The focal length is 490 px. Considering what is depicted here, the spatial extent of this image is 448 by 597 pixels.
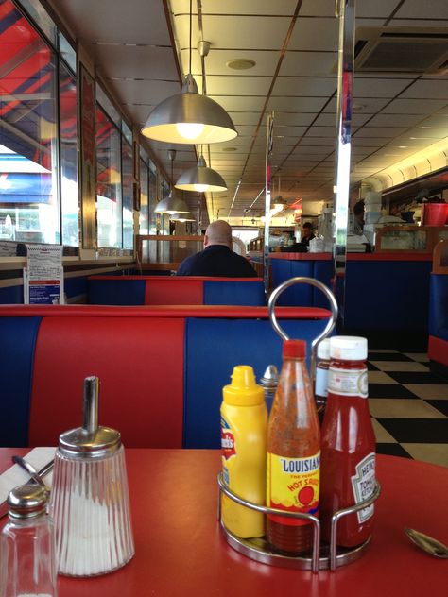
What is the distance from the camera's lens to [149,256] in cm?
1012

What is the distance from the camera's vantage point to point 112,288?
3.70m

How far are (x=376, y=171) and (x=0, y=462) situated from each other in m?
11.9

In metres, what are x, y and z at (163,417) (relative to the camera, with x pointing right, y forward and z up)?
(-0.17, 1.36, -0.33)

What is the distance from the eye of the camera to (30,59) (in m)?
3.49

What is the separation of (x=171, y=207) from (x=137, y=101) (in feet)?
7.03

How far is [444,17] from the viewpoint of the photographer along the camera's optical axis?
161 inches

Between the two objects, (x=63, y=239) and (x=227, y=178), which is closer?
(x=63, y=239)

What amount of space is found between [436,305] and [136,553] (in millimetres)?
4164

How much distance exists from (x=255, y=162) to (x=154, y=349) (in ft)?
30.1

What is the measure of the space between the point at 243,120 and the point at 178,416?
21.1 ft

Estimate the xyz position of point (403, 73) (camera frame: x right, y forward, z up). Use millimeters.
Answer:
(1882, 5164, 2368)

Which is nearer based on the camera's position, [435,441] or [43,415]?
[43,415]

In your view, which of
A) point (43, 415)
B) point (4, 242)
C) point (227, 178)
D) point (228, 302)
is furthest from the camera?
point (227, 178)

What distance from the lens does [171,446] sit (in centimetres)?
137

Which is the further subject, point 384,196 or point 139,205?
point 384,196

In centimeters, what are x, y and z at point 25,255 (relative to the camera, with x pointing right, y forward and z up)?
(-110, 274, 24)

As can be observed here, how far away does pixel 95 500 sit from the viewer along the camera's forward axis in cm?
55

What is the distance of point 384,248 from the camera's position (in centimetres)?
593

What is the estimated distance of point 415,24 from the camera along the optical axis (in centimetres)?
424

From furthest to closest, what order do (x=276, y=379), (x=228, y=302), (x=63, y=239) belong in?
(x=63, y=239), (x=228, y=302), (x=276, y=379)

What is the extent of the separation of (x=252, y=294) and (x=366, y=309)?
2.61 m

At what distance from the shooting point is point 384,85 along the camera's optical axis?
18.6ft
